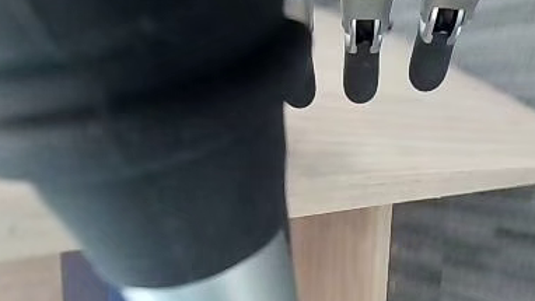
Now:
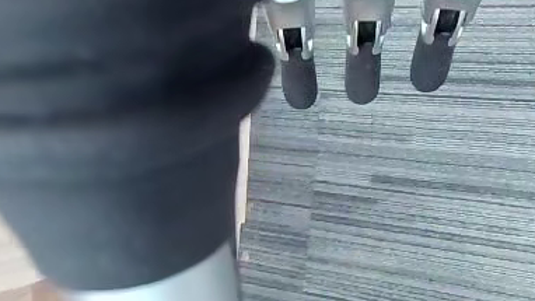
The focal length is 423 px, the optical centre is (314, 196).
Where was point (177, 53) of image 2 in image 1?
on the gripper
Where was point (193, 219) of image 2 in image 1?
on the gripper
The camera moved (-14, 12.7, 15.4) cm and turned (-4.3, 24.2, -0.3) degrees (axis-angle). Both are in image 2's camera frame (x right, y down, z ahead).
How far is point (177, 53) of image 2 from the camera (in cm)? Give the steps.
Match in image 1: it moves with the camera, so can't triangulate
Estimated depth ≈ 4.3 cm
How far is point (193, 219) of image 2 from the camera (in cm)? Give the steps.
Match in image 1: it moves with the camera, so can't triangulate
Estimated depth ≈ 6.4 cm
